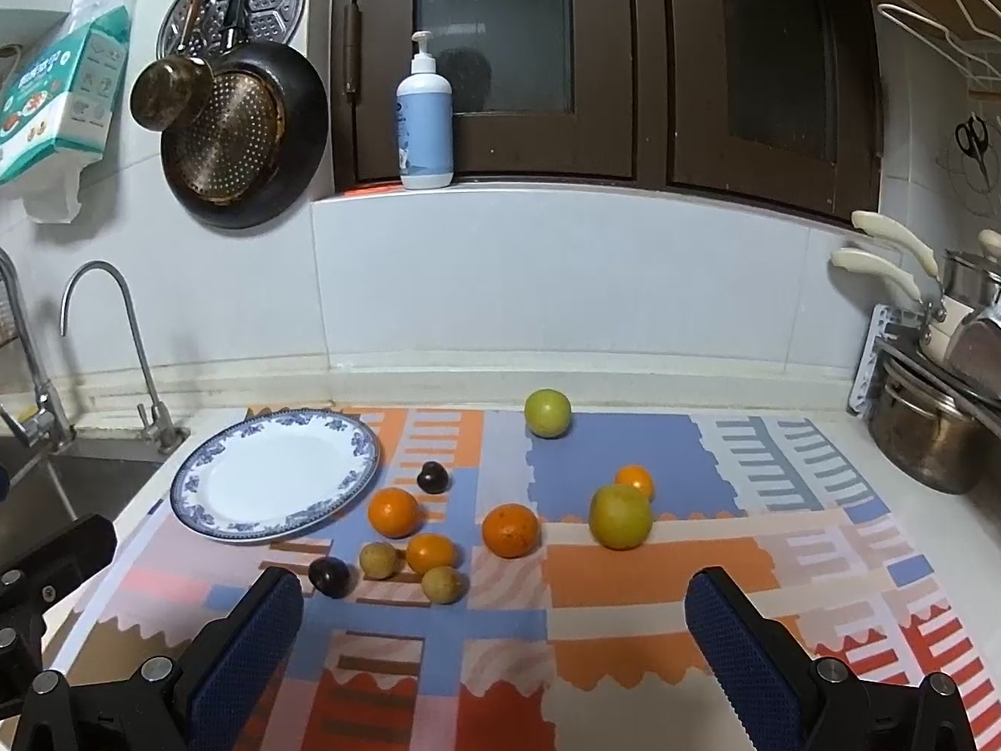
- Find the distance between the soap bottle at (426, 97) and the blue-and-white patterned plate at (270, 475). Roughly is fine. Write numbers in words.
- forty-two centimetres
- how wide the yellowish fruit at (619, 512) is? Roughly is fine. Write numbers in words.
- five centimetres
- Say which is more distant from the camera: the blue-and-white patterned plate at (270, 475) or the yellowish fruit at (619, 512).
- the blue-and-white patterned plate
